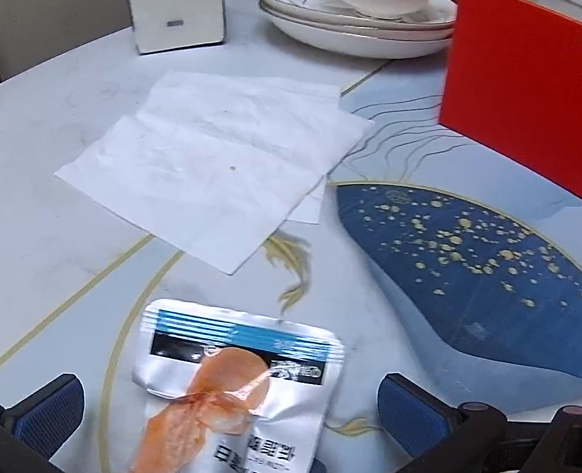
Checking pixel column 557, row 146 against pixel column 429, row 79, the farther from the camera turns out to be pixel column 429, row 79.
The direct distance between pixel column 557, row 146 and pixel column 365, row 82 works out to 165 millimeters.
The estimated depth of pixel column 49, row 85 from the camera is 366 millimeters.
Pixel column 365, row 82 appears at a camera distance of 364 millimeters.
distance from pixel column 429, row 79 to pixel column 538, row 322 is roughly 257 millimeters
